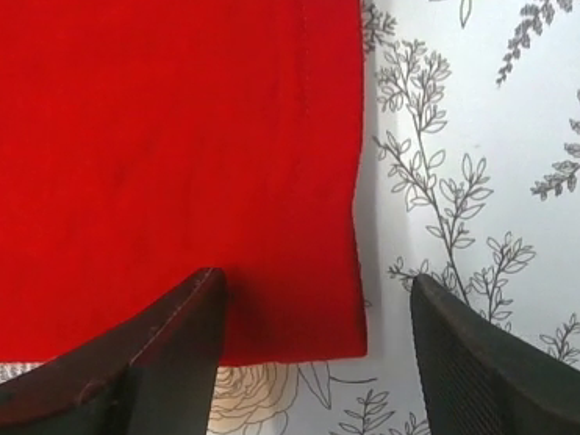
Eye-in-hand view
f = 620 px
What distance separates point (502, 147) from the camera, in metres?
0.146 m
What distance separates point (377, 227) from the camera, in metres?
0.153 m
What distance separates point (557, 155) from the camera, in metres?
0.144 m
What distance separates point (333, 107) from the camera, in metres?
0.148 m
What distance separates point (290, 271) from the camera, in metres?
0.153 m
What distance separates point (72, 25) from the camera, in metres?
0.154 m
